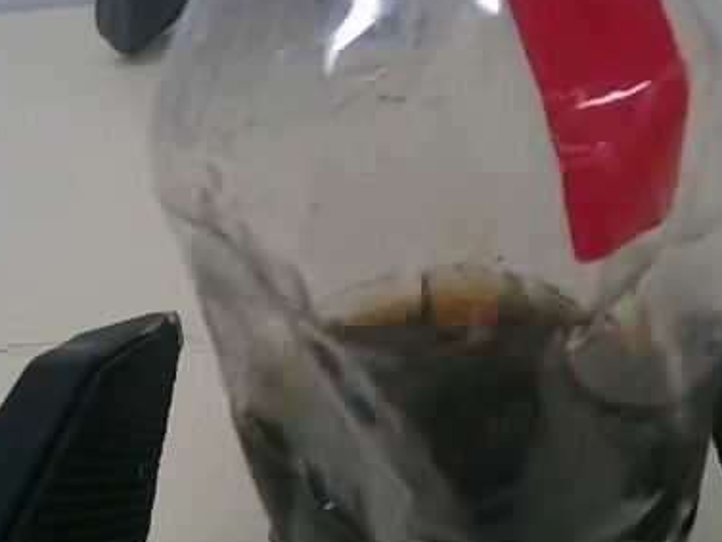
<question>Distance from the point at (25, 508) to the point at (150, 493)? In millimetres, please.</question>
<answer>28 millimetres.</answer>
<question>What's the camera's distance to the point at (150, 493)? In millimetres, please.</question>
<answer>87 millimetres.</answer>
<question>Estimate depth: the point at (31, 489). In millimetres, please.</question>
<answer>61 millimetres.</answer>
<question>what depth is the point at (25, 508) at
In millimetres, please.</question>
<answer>60 millimetres.</answer>
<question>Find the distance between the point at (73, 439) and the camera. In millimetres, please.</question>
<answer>67 millimetres.</answer>
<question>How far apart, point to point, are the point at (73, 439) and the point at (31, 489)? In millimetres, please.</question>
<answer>7 millimetres.</answer>
